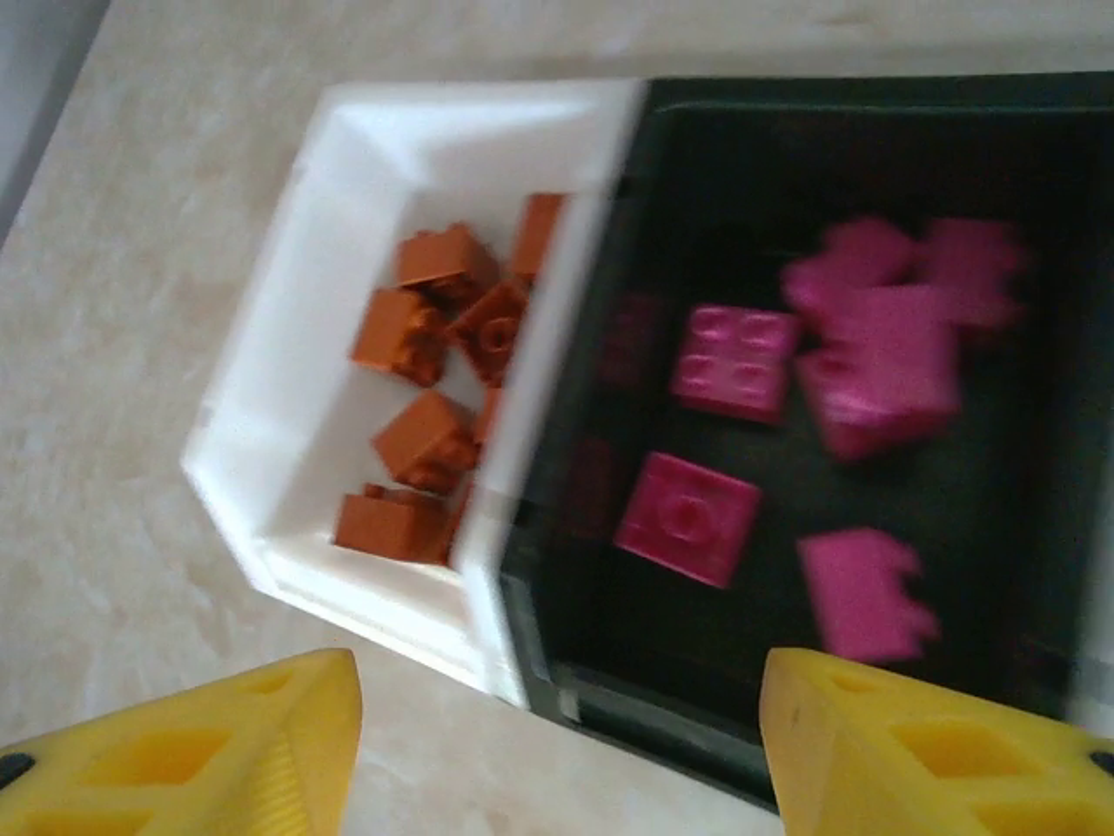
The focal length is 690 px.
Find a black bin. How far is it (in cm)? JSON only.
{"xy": [644, 657], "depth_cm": 22.2}
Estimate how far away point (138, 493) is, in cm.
34.3
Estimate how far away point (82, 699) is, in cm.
32.2
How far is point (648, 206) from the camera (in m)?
0.183
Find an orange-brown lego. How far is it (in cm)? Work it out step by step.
Location: (401, 340)
Edge pixels: (364, 320), (446, 348)
Size in the image = sqrt((446 - 364)**2 + (348 - 320)**2) = 87 px
Real size ~ 3.3 cm
Depth = focal length * real size / size in the image = 690 * 3.3 / 87 = 26.2 cm
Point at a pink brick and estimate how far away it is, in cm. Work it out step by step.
Location: (690, 514)
Edge pixels: (632, 495), (745, 540)
Size in the image = sqrt((745 - 632)**2 + (540 - 495)**2) = 122 px
Real size ~ 3.6 cm
Depth = focal length * real size / size in the image = 690 * 3.6 / 122 = 20.4 cm
